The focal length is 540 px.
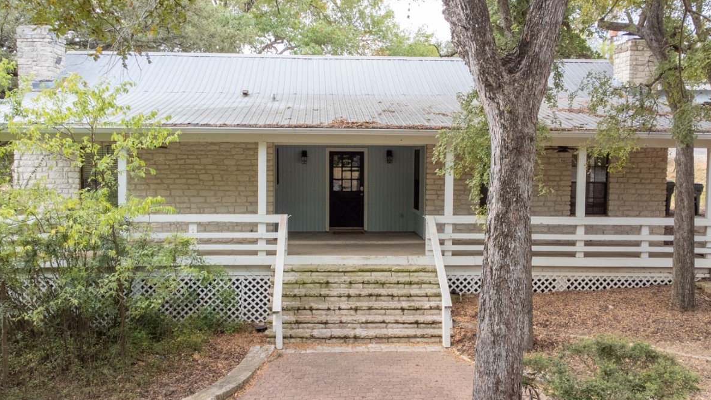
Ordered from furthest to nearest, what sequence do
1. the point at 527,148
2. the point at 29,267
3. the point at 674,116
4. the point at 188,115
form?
the point at 188,115 → the point at 674,116 → the point at 29,267 → the point at 527,148

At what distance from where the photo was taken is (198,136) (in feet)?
28.6

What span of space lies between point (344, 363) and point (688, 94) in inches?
233

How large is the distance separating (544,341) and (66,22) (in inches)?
281

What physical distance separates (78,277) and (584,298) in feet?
25.1

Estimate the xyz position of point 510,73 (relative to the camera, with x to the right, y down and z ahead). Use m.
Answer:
(1.23, -1.00, 4.30)

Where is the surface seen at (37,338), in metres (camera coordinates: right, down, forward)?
(-3.95, 1.73, 6.77)

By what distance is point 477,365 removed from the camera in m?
4.33

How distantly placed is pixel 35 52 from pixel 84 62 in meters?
1.23

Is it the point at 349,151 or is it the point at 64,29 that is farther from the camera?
the point at 349,151

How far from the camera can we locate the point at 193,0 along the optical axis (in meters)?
6.54

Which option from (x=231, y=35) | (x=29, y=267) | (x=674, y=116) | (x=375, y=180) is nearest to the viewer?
(x=29, y=267)

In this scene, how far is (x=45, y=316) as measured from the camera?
21.3 feet

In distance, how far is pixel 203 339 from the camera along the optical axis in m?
7.50

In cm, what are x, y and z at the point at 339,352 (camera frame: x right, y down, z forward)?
(-21, 203, 721)

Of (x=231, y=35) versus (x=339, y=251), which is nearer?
(x=339, y=251)

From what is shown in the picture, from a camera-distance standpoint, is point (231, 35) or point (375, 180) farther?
point (231, 35)

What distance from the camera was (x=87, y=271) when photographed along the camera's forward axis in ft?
21.0

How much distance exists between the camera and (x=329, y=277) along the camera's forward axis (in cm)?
858

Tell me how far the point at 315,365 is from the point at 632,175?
776 centimetres

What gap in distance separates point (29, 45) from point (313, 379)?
994 cm

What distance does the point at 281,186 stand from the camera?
12.3 meters

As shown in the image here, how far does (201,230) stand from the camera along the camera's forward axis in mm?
10556
